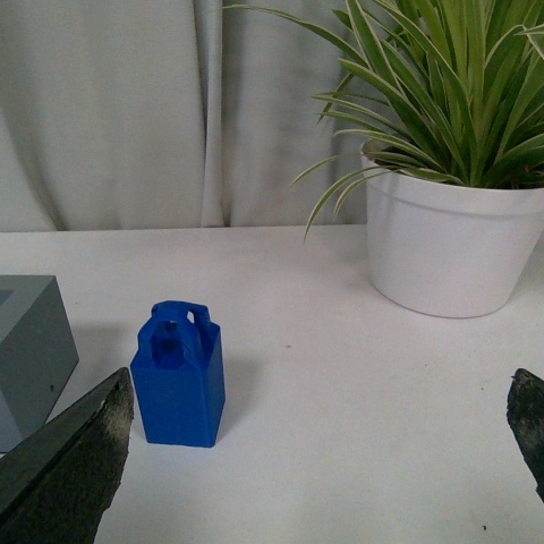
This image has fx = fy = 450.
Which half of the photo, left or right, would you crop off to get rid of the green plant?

right

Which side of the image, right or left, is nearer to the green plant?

right

